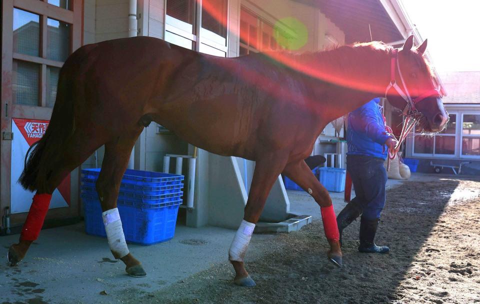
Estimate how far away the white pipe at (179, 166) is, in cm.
459.4
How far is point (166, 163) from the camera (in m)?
4.699
